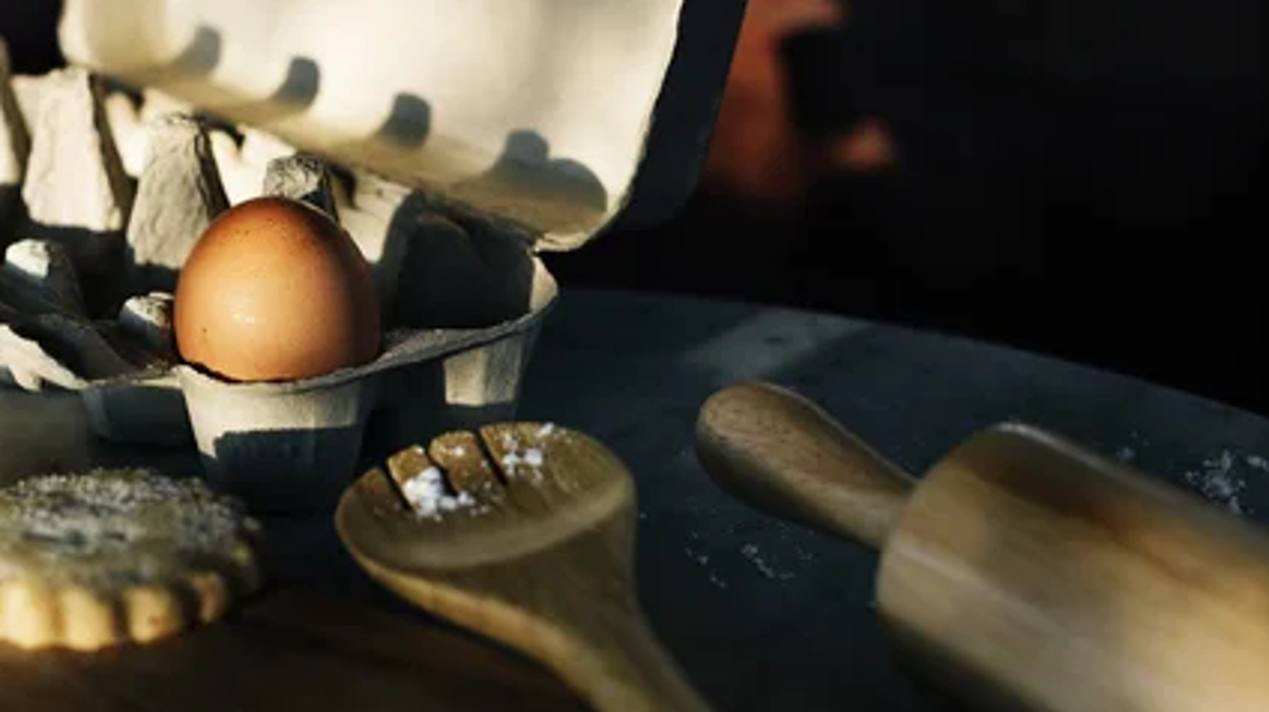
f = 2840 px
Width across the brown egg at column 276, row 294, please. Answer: 4.3 centimeters
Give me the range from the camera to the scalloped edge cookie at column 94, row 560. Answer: 53.6 centimeters
